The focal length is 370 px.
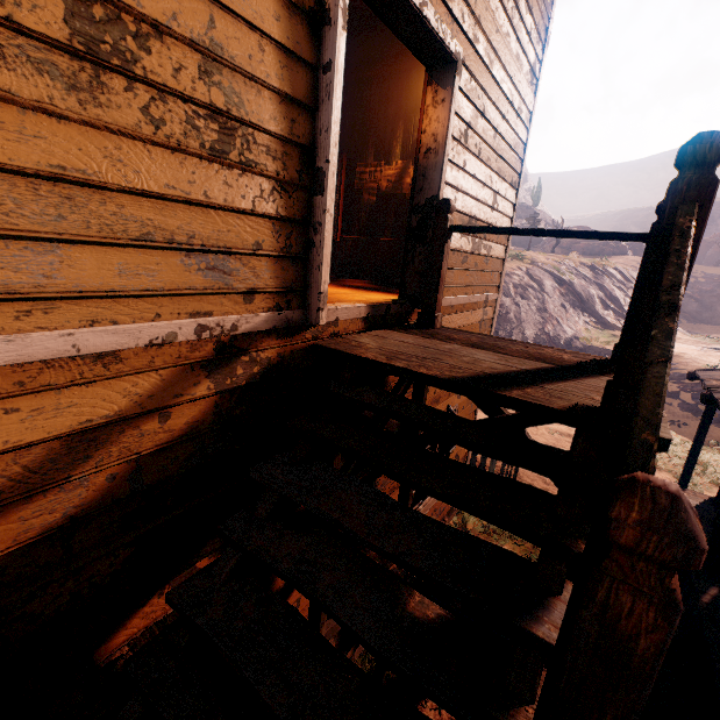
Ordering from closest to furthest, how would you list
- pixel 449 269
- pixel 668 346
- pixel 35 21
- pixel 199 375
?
pixel 668 346 → pixel 35 21 → pixel 199 375 → pixel 449 269

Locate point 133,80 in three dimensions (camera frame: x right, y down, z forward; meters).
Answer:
(-0.90, -1.11, 1.47)

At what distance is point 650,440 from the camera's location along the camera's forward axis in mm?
960

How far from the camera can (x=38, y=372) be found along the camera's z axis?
4.68ft

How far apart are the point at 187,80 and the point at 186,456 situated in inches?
71.7

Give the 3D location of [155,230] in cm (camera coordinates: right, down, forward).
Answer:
(-91, -58, 165)

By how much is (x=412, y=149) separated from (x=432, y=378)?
621 cm

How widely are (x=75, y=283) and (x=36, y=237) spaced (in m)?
0.19

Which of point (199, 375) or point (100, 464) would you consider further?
point (199, 375)

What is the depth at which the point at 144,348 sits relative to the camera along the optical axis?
1.74 m

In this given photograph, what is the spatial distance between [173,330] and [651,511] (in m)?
1.88

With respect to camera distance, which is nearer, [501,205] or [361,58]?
[501,205]

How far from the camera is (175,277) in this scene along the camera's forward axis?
1.77 meters

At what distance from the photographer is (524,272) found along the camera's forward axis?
1028 inches

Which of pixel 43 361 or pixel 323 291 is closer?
pixel 43 361

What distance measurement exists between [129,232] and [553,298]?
2756 cm

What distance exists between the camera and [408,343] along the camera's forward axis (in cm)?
285

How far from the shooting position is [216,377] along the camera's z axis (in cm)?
210

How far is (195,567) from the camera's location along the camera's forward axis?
7.56 ft

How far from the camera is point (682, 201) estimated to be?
4.81ft

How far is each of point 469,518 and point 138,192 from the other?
822 cm

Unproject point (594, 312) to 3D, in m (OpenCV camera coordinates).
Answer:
(16.15, -3.31, 25.68)

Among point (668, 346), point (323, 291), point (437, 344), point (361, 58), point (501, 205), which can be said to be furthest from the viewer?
point (361, 58)
